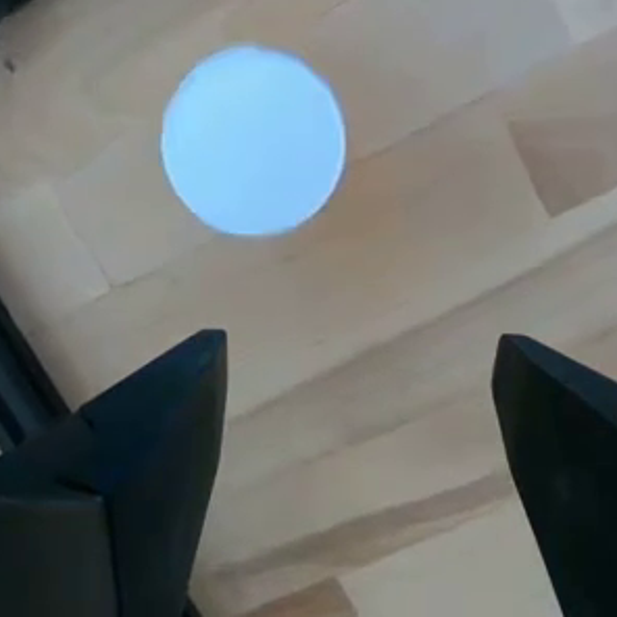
* **the white cap located at x=251, y=130 breadth:** 1.8 inches
